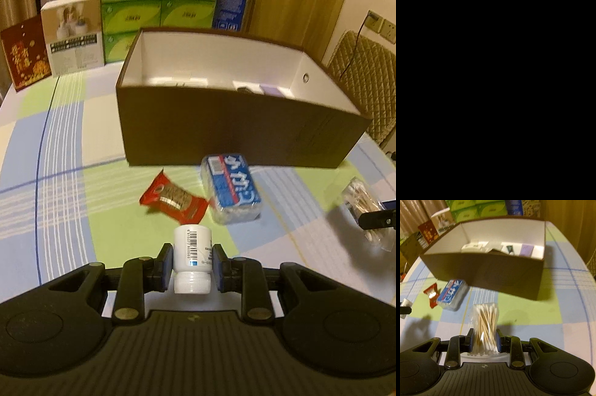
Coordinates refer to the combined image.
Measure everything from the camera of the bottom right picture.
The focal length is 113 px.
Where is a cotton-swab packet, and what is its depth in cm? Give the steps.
Location: (486, 319)
Endpoints: (484, 303), (484, 354)
Apparent size = 354 - 303 = 51 px
True size ≈ 6.4 cm
Distance from the camera = focal length × true size / apparent size = 113 × 6.4 / 51 = 14.2 cm
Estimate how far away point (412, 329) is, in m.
0.284
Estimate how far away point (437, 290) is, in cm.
34.1
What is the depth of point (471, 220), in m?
0.352
